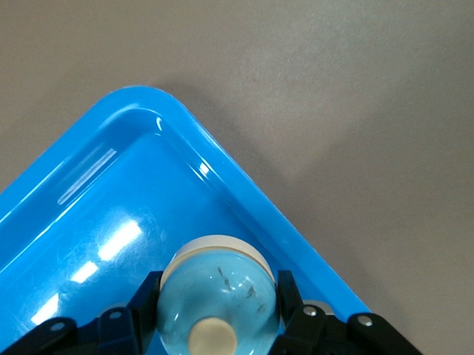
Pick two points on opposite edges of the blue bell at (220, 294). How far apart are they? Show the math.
Physical span ~ 5.3 cm
Endpoints: (159, 294), (276, 294)
Span in pixels = 276 - 159 = 117 px
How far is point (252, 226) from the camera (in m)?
0.189
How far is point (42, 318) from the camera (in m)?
0.203
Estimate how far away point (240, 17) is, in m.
0.194
